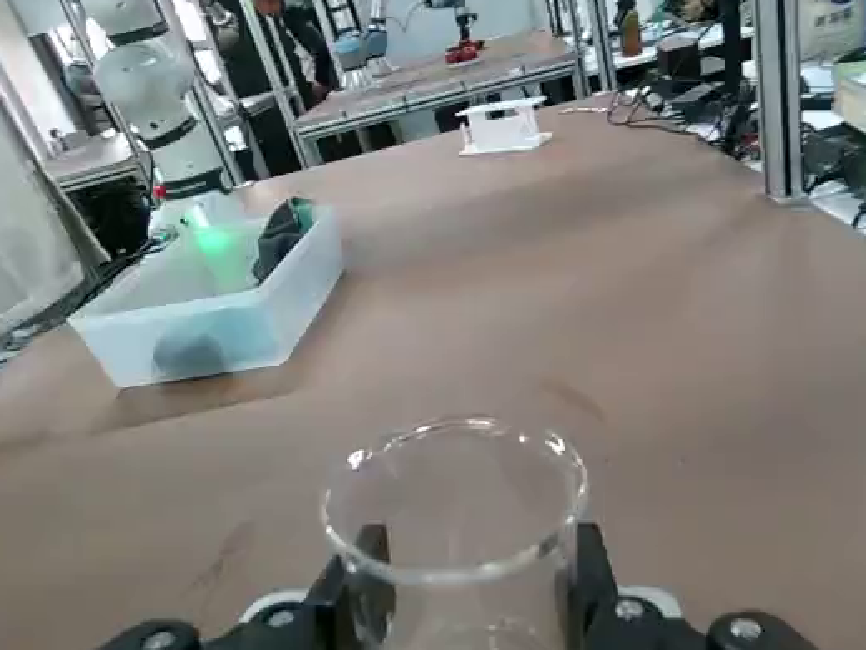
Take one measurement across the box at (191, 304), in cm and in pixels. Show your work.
Actual size: about 33.0 cm
Edges: (74, 326), (337, 278)
Size in the image = sqrt((337 - 74)^2 + (326 - 278)^2) = 267 px
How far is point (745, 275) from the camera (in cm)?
69.3
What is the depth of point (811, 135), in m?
0.924
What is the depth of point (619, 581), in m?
0.385
